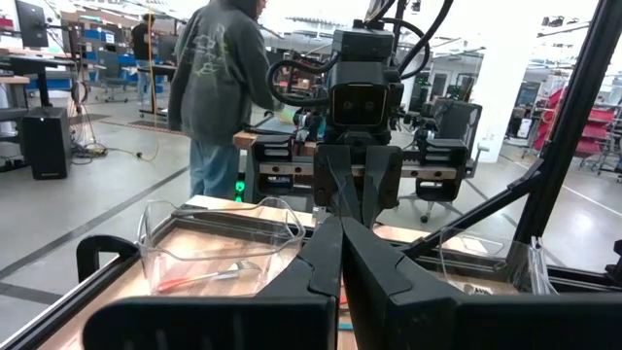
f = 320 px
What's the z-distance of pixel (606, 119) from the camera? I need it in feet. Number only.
16.0

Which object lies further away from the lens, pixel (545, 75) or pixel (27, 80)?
pixel (545, 75)

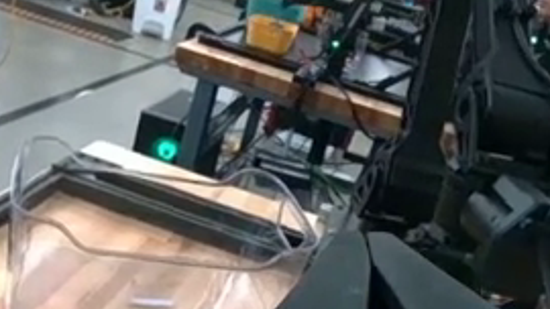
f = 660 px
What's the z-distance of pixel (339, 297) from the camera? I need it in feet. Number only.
0.3

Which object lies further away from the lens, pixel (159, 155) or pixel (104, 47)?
pixel (104, 47)

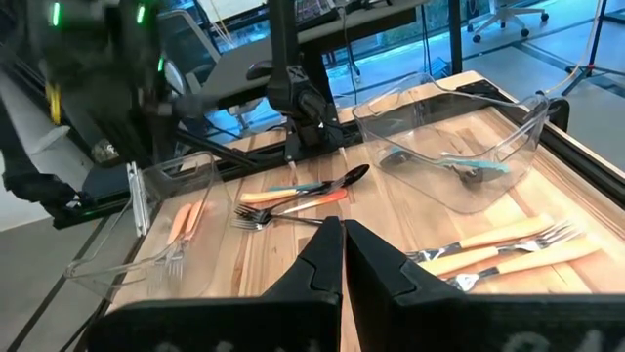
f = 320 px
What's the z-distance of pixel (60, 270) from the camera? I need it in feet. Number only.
7.0

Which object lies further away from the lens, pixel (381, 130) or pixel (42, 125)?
pixel (42, 125)

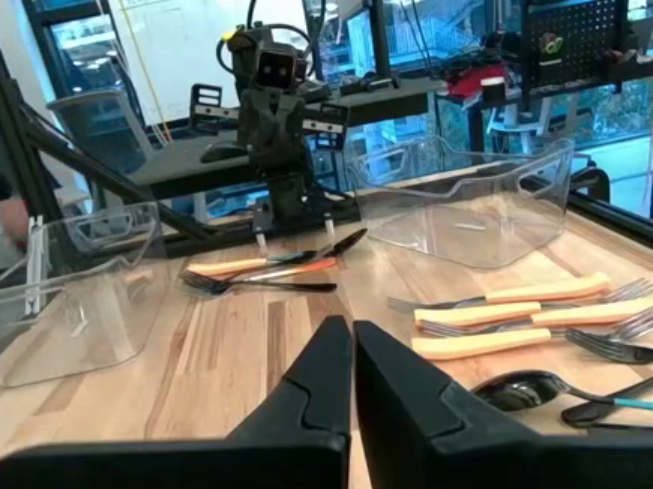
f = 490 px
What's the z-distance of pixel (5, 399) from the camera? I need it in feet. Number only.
1.5

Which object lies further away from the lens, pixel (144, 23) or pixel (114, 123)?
pixel (144, 23)

